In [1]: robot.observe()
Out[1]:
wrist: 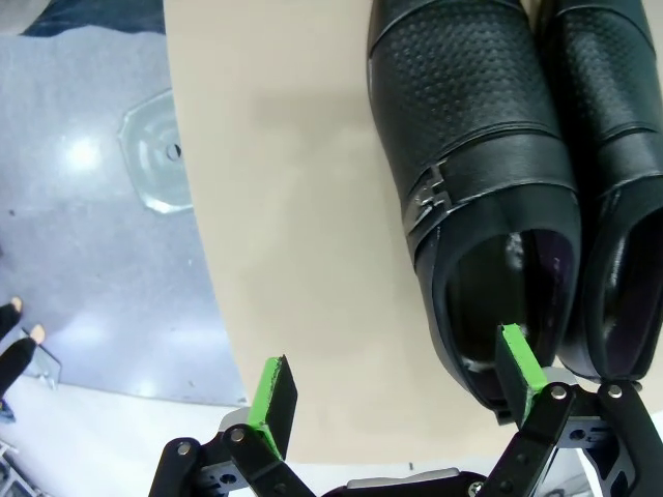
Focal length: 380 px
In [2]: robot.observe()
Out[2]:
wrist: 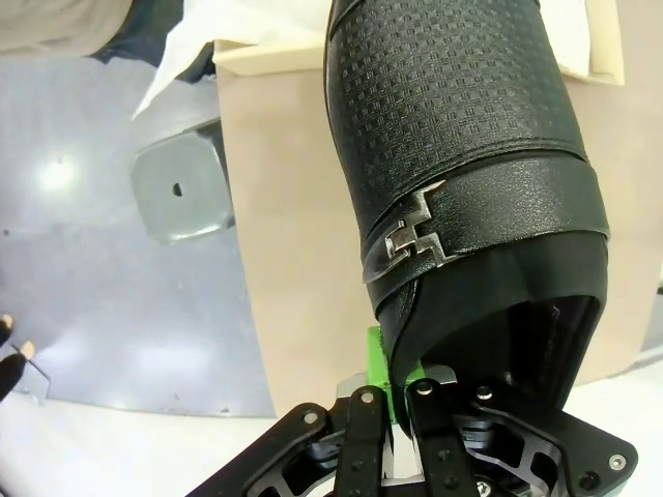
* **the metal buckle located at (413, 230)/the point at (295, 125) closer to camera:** the metal buckle located at (413, 230)
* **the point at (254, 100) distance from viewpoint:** 356 mm
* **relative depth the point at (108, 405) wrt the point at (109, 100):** 535 mm
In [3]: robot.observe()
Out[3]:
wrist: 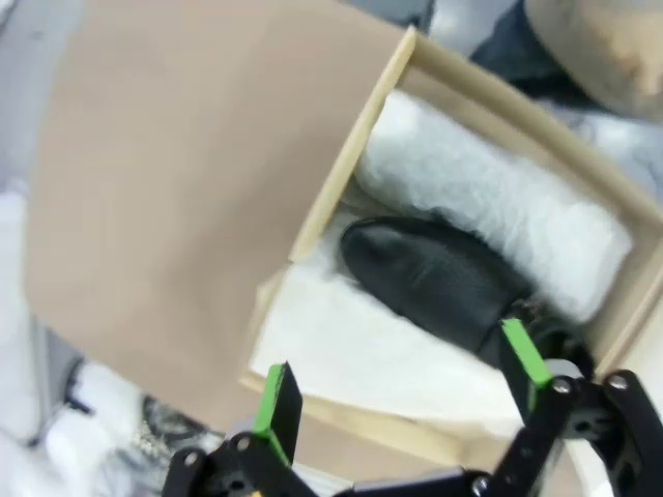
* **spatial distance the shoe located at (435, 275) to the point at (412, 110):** 131 mm
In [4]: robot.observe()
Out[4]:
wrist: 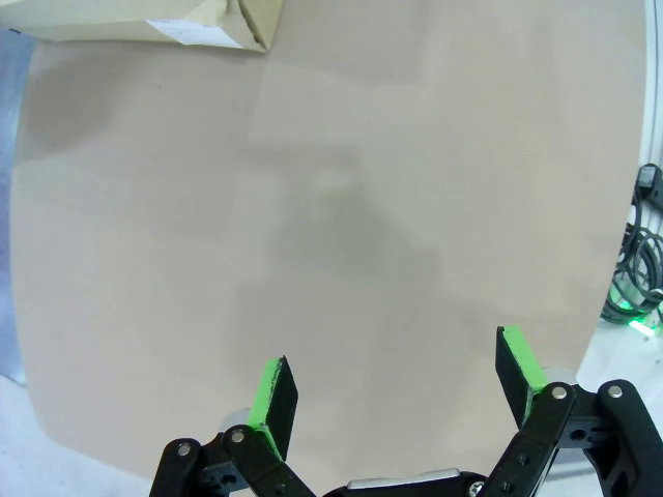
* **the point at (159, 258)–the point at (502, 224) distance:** 284 mm
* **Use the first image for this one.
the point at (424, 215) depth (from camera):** 156 mm
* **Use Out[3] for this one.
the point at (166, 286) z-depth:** 462 mm
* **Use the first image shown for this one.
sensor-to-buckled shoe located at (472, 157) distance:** 135 mm
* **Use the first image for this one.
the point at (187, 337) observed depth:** 1441 mm
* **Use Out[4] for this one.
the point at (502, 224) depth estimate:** 290 mm
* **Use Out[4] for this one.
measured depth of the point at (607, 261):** 302 mm
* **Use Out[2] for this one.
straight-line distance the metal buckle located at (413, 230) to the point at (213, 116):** 1268 mm
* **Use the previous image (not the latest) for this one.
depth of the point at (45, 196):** 446 mm
